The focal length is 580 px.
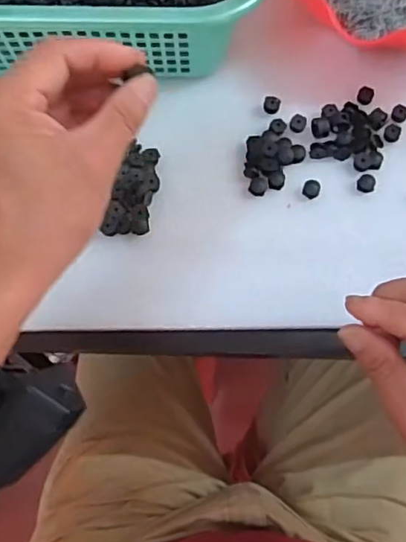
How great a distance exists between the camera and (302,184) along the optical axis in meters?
0.453

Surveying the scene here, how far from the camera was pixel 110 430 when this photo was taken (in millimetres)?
555

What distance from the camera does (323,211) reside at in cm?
44.8

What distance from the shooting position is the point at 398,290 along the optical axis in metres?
0.330

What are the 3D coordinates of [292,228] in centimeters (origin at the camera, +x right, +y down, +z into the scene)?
(6.9, -3.4, 44.4)

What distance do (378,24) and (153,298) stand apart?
1.015 ft

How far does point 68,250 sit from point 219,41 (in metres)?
0.260

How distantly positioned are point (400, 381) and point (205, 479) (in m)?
0.301

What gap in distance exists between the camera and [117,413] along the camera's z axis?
56.5 centimetres

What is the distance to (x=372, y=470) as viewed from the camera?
0.528 meters

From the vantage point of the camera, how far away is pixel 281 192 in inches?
17.85

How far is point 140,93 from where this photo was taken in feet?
0.974

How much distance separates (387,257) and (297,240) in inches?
2.66

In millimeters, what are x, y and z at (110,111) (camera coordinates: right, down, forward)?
(-46, -81, 291)

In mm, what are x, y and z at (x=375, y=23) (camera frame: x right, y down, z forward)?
(151, -218, 496)

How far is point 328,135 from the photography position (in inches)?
18.38
